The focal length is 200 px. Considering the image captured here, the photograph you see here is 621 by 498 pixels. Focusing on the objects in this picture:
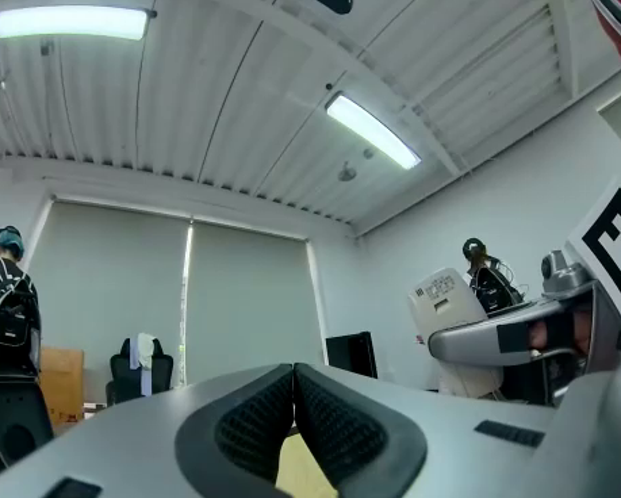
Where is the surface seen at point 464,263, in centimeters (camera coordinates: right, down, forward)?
(208.1, 16.0, 243.1)

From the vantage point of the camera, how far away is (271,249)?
301.1 centimetres

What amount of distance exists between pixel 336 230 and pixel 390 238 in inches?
38.08

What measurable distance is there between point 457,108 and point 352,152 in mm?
1311

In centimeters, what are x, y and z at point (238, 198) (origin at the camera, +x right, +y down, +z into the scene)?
(-100.3, -73.1, 275.6)

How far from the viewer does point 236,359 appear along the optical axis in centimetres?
205.5

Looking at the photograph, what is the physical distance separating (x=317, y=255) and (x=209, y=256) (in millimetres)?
1691

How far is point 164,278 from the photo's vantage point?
193.3 cm

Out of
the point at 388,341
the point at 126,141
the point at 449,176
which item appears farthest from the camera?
the point at 388,341

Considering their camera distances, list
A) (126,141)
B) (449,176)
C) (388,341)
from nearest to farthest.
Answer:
(126,141) < (449,176) < (388,341)

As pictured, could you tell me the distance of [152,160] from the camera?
1.900m

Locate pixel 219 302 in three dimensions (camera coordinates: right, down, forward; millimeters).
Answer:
(-1073, 630, 2227)

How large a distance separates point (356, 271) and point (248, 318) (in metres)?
2.236

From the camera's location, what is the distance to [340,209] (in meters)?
3.217

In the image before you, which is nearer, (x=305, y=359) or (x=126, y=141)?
(x=126, y=141)

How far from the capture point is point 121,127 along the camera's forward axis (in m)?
1.452

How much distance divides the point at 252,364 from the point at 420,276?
267.3cm

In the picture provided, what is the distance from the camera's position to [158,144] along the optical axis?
5.781 feet

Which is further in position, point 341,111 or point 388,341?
point 388,341

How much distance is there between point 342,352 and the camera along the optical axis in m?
2.337

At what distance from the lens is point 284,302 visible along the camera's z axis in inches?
109.08

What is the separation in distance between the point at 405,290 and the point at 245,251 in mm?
2525

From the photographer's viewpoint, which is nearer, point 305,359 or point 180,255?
point 180,255
